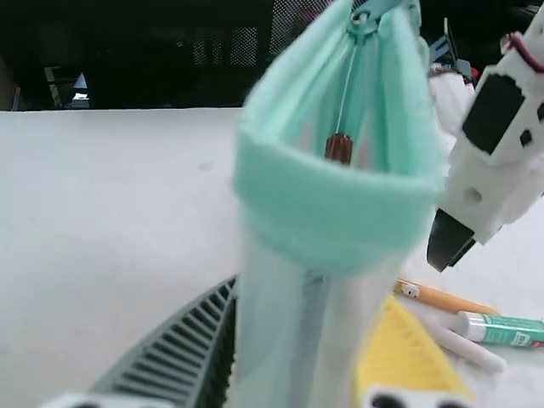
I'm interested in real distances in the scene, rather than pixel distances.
Straight-line distance, the spot at column 463, row 155 to the spot at column 206, row 238: 0.215m.
Straight-line distance, the spot at column 504, row 240 to the spot at column 161, row 259: 0.324m.
Straight-line distance, the spot at column 47, row 23 to the spot at column 133, row 308: 1.491m.
From the look of it, the spot at column 308, row 308 is 0.093m from the camera.
Between the spot at column 206, row 238 and the spot at column 133, row 308, the one lying at greater depth is the spot at column 206, row 238.
The camera's distance to the spot at column 504, row 240 comes out to 0.377m.
The spot at column 161, row 259 is at a depth of 0.318m.
The distance from the camera to the spot at column 463, row 155 is 0.215m.
